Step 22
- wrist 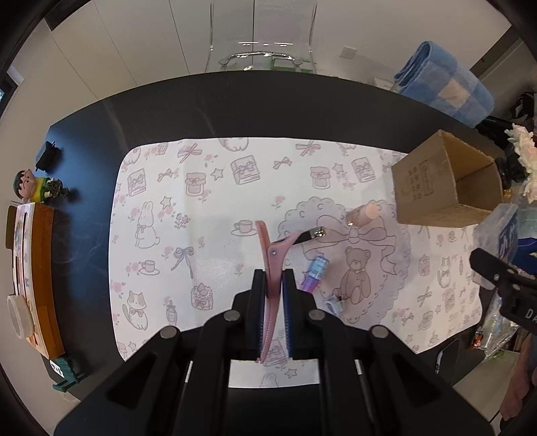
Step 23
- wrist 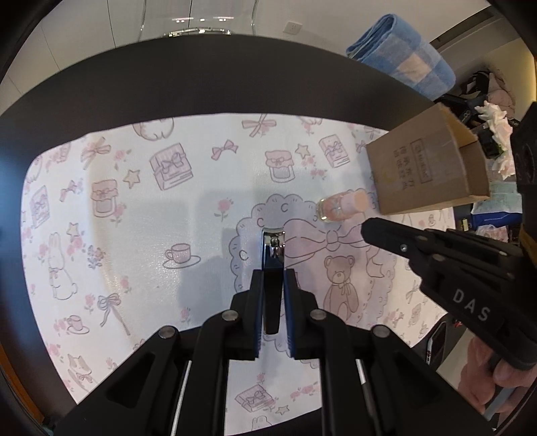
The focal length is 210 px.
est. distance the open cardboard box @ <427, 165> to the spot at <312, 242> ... 6.4 inches
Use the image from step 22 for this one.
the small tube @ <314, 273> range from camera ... 10.5 inches
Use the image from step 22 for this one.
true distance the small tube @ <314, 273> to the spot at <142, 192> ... 11.3 inches
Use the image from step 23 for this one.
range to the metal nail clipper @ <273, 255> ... 5.2 inches
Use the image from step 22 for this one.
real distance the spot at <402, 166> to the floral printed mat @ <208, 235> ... 12.6 inches
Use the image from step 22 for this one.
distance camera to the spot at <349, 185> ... 12.1 inches
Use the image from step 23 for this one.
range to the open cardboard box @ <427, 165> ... 6.9 inches
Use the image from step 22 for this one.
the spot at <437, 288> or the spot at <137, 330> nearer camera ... the spot at <137, 330>
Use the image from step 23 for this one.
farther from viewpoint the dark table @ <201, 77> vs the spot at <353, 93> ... the spot at <353, 93>
